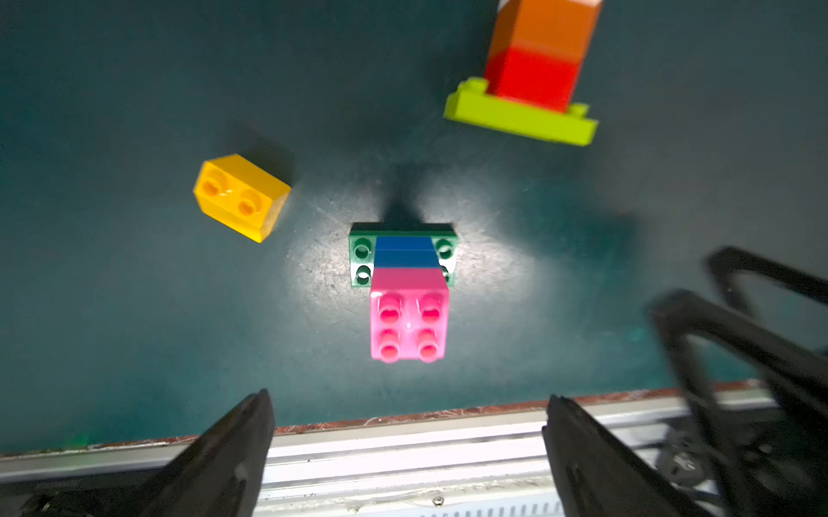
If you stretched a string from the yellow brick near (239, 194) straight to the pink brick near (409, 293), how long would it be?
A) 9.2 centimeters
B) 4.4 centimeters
A)

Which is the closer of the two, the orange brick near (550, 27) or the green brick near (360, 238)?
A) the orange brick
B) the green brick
A)

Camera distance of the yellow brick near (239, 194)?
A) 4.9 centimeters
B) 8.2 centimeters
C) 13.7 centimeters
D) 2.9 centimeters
C)

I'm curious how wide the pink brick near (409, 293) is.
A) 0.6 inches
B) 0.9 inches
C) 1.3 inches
C)

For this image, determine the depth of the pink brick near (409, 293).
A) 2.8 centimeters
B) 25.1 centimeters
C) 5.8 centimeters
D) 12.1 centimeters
D)

